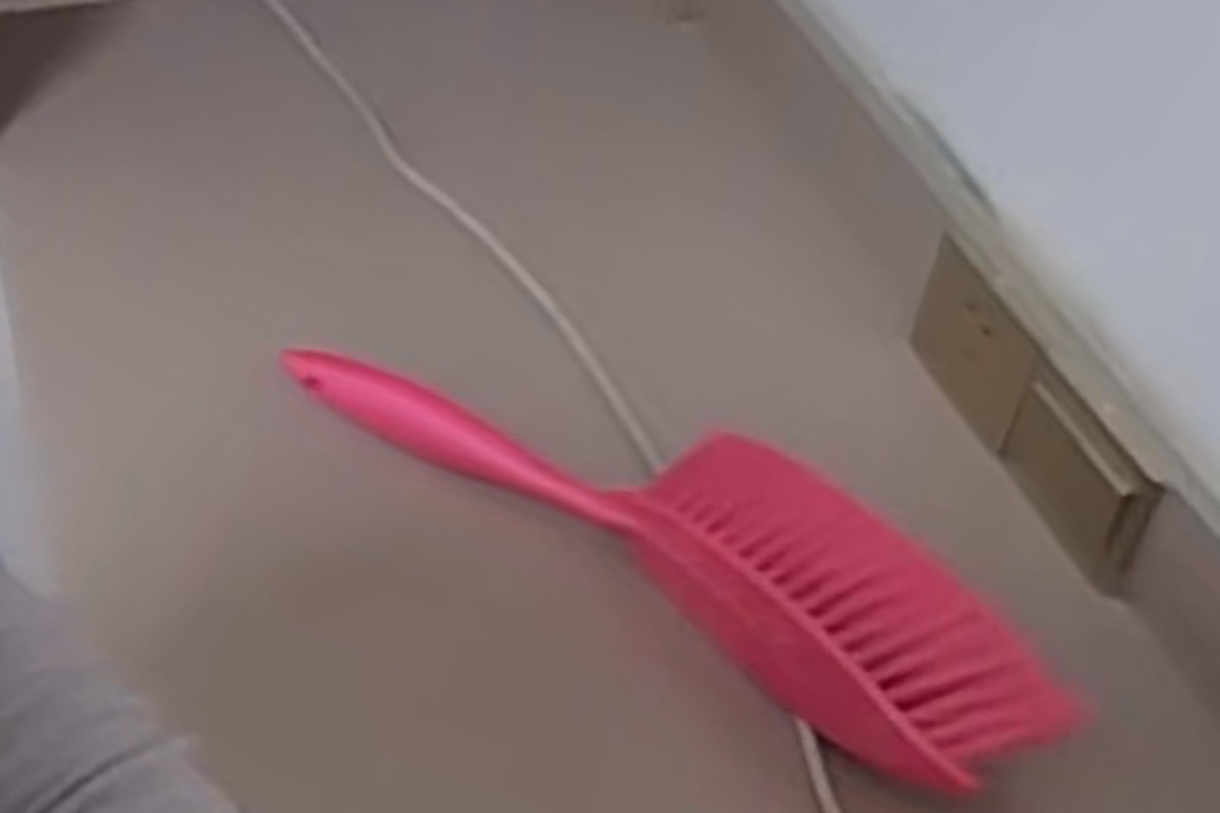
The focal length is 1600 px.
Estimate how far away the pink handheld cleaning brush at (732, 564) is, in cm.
71.7
